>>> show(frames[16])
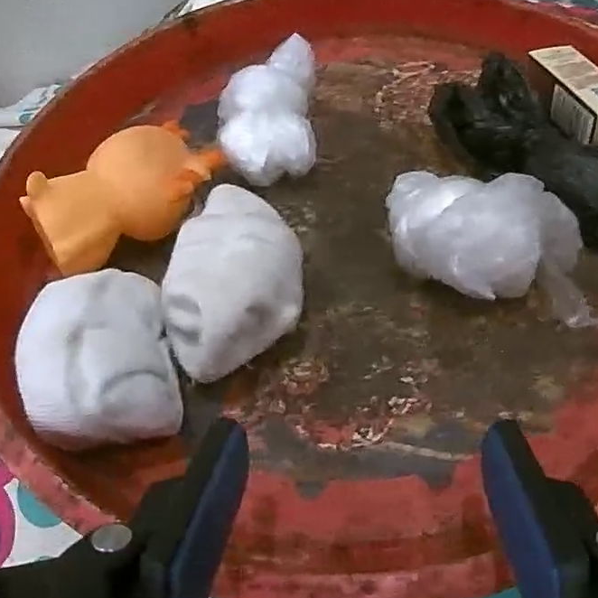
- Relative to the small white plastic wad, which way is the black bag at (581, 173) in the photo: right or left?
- Right
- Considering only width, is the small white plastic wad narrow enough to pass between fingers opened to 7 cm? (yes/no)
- Yes
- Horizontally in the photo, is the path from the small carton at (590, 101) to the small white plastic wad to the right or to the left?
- Left
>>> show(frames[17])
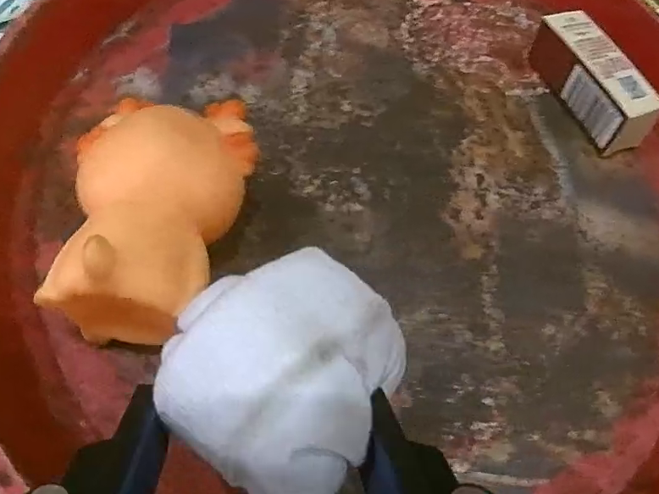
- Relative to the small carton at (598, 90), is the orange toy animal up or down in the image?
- Down
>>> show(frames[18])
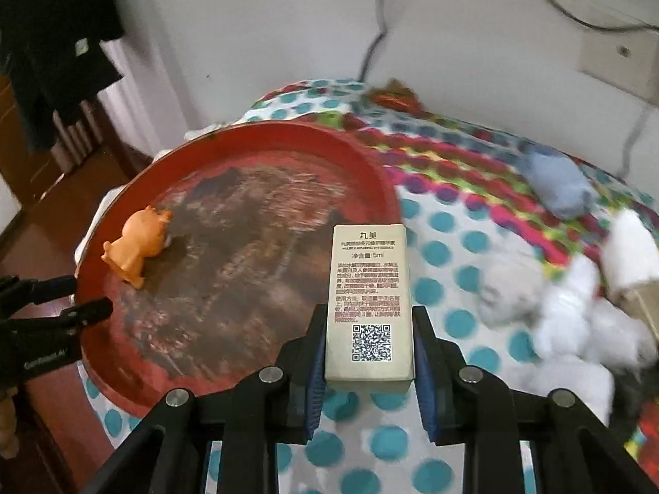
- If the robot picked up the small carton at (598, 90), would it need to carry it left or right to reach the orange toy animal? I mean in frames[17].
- Left
